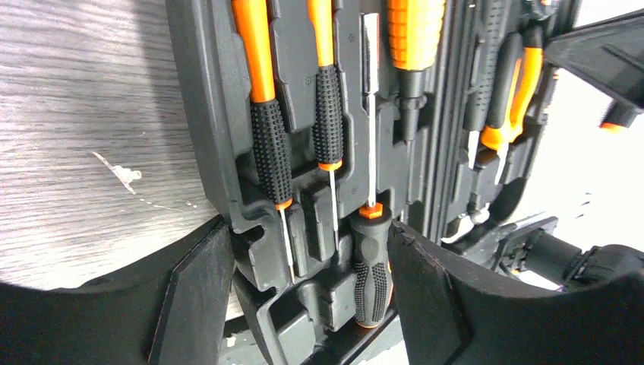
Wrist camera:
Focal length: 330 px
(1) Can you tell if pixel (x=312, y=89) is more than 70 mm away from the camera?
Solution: Yes.
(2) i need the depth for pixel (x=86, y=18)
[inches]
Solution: Close to 4.3 in.
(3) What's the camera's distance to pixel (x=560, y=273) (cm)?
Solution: It's 44.8 cm away.
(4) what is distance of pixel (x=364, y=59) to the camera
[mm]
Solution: Close to 138 mm.
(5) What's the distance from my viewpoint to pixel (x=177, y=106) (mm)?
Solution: Pixel (x=177, y=106) sits about 138 mm away.
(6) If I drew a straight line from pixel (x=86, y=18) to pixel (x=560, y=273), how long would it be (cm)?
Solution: That's roughly 56.1 cm.
